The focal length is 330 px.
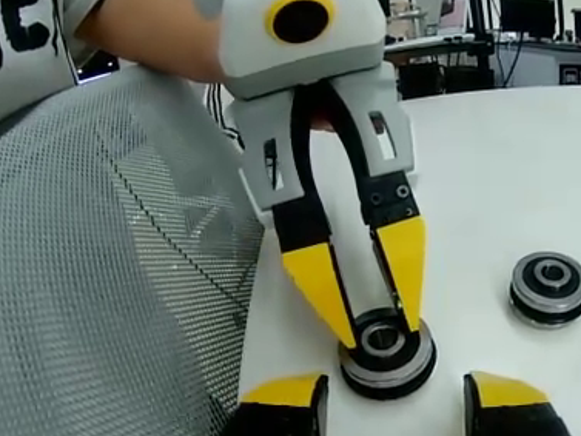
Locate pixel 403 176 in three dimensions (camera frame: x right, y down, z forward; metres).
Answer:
(0.048, -0.018, 0.134)

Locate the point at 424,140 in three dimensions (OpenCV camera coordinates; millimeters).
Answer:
(160, -96, 367)

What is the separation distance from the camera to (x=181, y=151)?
0.268m

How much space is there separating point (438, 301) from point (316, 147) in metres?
0.327

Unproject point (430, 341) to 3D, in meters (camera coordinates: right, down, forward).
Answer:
(0.057, 0.053, 0.122)

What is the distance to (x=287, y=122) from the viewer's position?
0.497 ft

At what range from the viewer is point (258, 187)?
0.149 metres

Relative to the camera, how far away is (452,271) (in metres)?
0.173

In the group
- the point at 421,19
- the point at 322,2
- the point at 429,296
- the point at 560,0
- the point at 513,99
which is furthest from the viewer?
the point at 421,19

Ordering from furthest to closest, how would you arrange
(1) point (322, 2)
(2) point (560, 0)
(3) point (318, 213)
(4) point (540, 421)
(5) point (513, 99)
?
1. (2) point (560, 0)
2. (5) point (513, 99)
3. (3) point (318, 213)
4. (1) point (322, 2)
5. (4) point (540, 421)

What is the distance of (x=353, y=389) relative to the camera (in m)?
0.128

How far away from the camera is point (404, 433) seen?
10.5 cm

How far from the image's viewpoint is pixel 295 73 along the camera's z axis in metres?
0.142

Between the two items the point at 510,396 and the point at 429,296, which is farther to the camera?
the point at 429,296

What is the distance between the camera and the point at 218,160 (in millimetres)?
306

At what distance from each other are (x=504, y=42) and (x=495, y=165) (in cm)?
235.3

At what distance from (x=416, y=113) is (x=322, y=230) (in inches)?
17.18

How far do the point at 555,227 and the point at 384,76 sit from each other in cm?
15.7

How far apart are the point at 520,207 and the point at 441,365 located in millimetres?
151

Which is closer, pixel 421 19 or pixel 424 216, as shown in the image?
pixel 424 216

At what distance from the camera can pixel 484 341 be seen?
0.126 meters

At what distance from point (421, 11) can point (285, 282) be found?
4.258m

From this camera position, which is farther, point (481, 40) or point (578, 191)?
point (481, 40)
